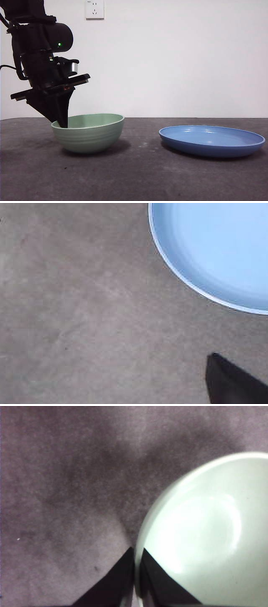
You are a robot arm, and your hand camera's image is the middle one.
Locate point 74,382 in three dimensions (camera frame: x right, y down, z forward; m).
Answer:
(-0.050, 0.067, 0.361)

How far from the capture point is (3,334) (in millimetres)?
394

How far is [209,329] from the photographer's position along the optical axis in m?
0.344

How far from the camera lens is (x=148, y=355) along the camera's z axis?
35.1 cm

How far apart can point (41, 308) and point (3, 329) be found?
0.043 m

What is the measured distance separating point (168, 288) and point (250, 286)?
0.215ft

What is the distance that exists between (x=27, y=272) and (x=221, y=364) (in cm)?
32.0

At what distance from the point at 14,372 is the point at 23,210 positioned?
0.169 meters

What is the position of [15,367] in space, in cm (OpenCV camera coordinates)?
(-10.8, 5.8, 38.0)

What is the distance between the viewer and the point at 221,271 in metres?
0.350

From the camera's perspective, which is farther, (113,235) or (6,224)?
(6,224)

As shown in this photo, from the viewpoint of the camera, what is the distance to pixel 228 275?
34.8 cm

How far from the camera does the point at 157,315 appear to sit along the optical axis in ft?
1.177

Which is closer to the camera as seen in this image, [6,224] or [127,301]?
[127,301]

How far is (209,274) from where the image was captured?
351 millimetres

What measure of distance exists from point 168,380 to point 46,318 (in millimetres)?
125

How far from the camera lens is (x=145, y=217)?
15.32 inches

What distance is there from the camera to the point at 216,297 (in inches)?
12.99

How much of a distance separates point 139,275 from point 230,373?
0.267 meters

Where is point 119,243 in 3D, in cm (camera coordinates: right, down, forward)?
(-1.3, -5.6, 38.8)
